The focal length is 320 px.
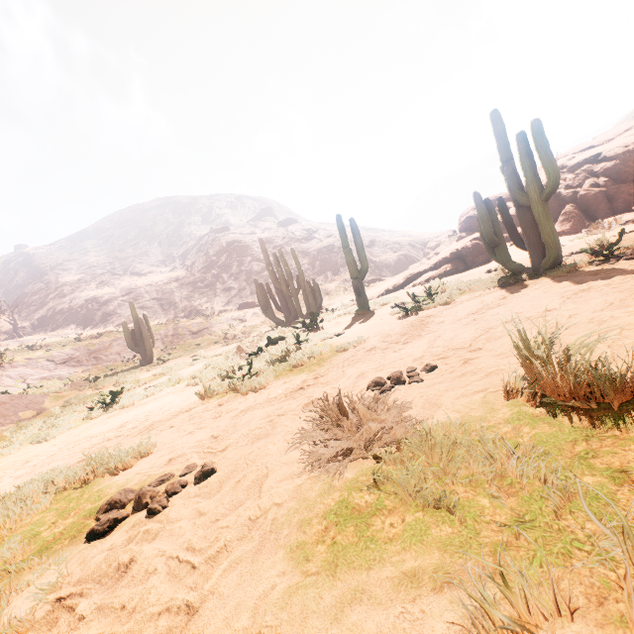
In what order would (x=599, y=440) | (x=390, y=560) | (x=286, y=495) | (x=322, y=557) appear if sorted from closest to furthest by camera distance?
(x=390, y=560) < (x=322, y=557) < (x=599, y=440) < (x=286, y=495)

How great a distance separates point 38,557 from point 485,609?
2677 mm

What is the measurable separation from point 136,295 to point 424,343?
189 ft

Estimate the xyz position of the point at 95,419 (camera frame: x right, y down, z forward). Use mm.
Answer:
(-5058, 2342, 7242)

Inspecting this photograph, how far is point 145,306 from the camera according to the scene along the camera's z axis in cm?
4981

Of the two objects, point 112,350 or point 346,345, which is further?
point 112,350

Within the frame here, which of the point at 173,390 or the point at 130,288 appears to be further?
the point at 130,288

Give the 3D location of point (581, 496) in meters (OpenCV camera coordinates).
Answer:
(0.79, 0.53, 0.94)

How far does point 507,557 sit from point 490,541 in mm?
72

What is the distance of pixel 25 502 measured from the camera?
300 centimetres

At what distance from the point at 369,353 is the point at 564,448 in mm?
3380

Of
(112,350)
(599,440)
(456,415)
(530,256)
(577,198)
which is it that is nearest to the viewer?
(599,440)

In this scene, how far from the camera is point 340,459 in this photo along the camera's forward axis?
6.40 feet

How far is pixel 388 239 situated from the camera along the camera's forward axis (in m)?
59.9

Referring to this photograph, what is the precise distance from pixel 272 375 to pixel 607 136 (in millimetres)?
23733

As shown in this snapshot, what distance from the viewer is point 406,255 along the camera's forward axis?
4872cm

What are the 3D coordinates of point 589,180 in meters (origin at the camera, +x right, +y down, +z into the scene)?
(12.76, -6.37, 14.82)

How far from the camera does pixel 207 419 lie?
159 inches

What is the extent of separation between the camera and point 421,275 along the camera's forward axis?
1619 cm

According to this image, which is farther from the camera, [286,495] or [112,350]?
[112,350]

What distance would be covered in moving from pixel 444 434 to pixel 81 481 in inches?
136

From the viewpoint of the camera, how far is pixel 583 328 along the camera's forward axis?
296cm

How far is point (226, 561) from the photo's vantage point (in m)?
1.46
